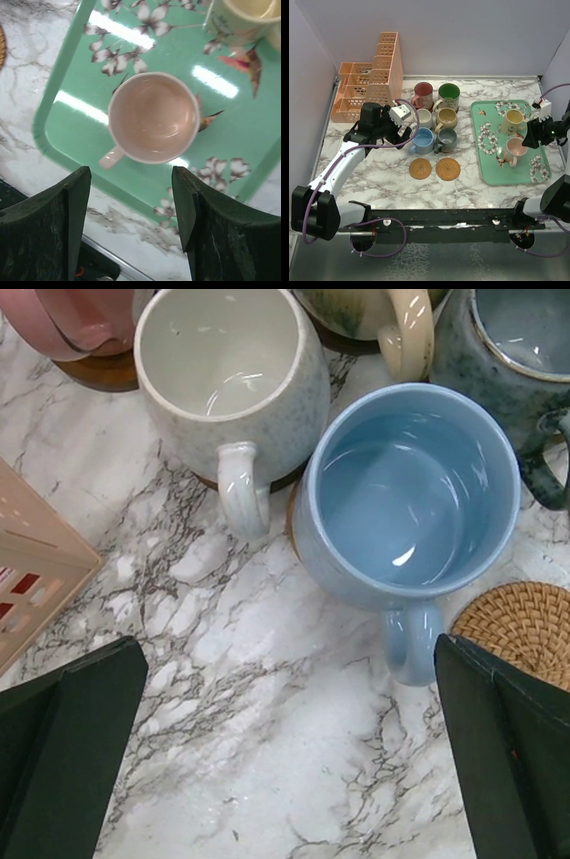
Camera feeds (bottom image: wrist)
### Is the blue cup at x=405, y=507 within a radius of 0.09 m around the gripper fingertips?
no

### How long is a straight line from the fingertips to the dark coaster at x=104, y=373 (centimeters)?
25.9

